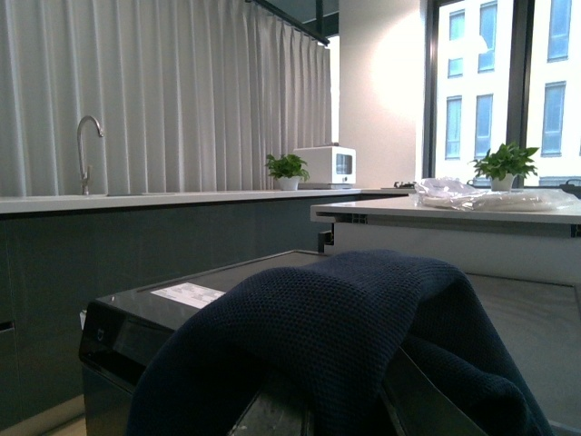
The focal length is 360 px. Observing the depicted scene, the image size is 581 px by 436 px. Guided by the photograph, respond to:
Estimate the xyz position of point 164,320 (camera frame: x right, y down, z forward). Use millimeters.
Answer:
(-168, 129, 477)

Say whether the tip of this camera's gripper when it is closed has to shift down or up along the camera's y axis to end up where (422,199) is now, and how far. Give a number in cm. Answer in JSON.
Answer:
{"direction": "up", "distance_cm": 8.4}

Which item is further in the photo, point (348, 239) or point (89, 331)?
point (348, 239)

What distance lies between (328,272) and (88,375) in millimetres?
632

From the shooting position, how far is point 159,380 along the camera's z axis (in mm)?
90

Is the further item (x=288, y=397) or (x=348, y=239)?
(x=348, y=239)

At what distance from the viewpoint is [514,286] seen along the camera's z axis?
669 millimetres

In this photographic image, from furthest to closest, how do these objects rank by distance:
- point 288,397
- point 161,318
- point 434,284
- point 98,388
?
point 98,388 > point 161,318 > point 434,284 > point 288,397

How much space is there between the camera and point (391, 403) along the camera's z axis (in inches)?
2.50

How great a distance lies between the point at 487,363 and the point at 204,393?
2.89 inches

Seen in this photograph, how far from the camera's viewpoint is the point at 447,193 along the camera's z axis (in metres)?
0.929

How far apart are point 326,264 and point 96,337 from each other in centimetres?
58.1

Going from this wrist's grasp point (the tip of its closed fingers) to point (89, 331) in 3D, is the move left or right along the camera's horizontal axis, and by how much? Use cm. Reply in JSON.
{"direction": "left", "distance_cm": 32.5}

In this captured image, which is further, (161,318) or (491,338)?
(161,318)

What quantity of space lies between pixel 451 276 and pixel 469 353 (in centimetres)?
2.2

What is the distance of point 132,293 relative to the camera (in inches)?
23.49

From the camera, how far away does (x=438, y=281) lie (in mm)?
88

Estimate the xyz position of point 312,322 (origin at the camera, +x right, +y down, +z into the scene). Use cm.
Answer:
(0.4, 1.8, 6.5)

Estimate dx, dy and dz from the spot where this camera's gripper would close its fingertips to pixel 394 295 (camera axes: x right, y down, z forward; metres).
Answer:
(0.013, -0.008, -0.027)

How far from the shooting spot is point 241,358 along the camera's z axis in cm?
7.8

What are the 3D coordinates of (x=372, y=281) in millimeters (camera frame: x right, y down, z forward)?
(17, 12, 76)

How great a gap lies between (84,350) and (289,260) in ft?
1.577

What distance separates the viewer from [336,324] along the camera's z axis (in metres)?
0.064

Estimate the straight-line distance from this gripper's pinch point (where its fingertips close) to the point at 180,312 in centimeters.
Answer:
45.2

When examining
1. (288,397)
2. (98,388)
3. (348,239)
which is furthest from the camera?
(348,239)

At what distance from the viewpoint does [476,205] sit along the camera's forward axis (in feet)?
2.630
